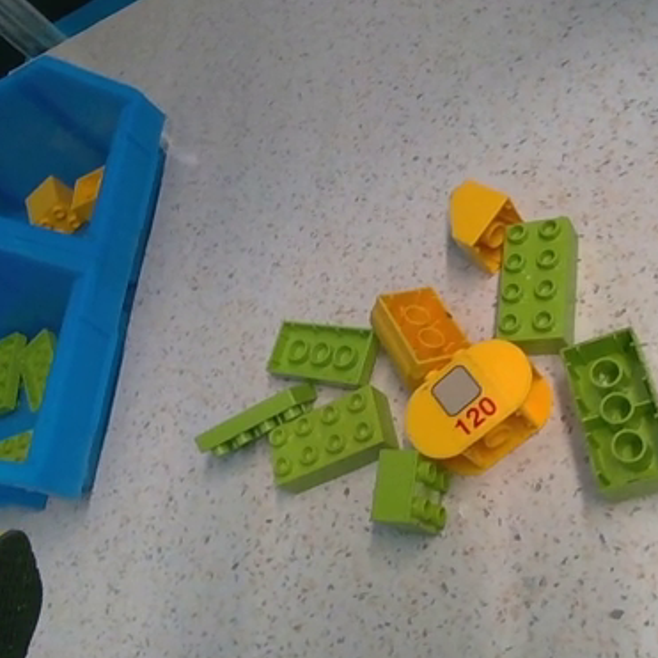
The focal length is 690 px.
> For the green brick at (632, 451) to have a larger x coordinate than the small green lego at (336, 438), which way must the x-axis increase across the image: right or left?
right
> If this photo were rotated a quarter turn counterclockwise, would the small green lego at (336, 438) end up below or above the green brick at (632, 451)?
below
